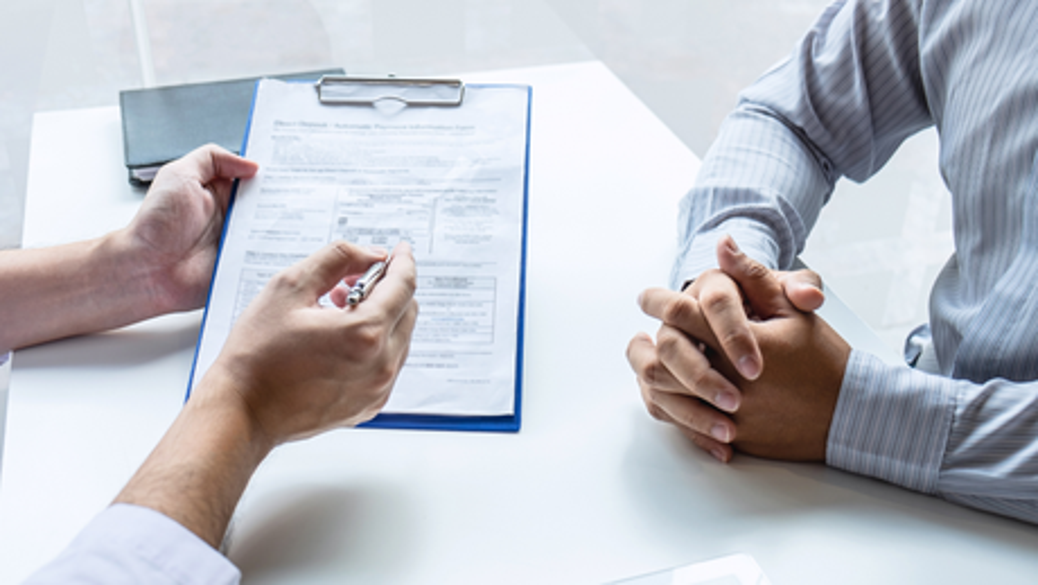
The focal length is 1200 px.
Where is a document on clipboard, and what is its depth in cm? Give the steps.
Pixel: (391, 199)
Edges: (287, 82), (517, 430)
Size in pixels = √((517 - 287)² + (430 - 82)²) = 417 px
Real size ≈ 32.1 cm
Depth = focal length × real size / size in pixels = 1200 × 32.1 / 417 = 92.4 cm
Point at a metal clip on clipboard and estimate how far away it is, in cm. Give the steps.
Pixel: (389, 91)
Edges: (314, 86), (463, 93)
Size in pixels = √((463 - 314)² + (93 - 86)²) = 149 px
Real size ≈ 12.3 cm
Depth = focal length × real size / size in pixels = 1200 × 12.3 / 149 = 99.1 cm
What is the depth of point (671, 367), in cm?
81.1
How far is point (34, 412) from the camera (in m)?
0.834
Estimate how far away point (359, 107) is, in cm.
97.9
